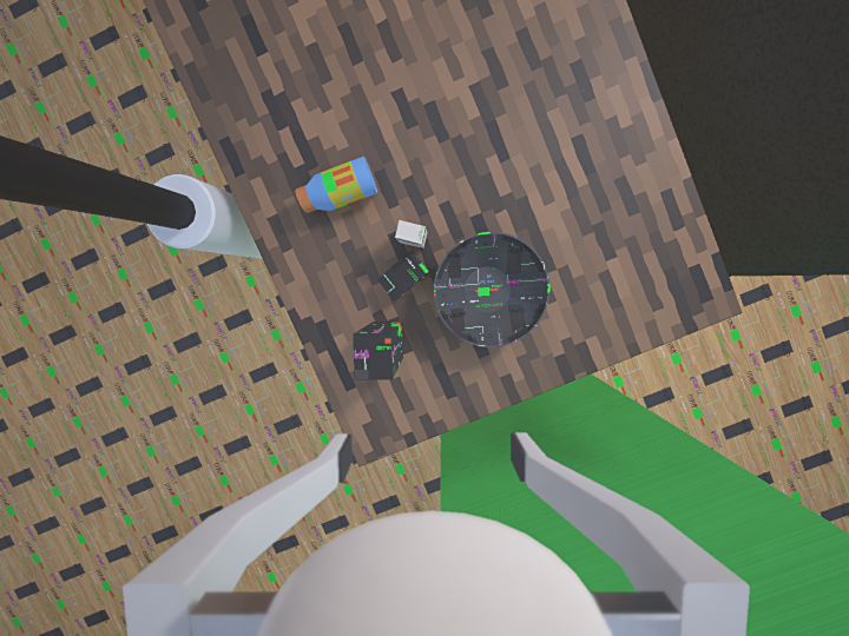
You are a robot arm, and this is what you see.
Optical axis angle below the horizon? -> 84°
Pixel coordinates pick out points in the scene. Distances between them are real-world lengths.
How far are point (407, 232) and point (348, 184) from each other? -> 9 centimeters
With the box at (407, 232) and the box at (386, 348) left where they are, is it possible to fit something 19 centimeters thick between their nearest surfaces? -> no
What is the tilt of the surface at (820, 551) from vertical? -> 0°
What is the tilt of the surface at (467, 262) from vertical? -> 48°
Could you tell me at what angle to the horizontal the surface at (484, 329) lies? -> 43°
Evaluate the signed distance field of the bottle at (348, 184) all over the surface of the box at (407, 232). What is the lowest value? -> 5 centimeters
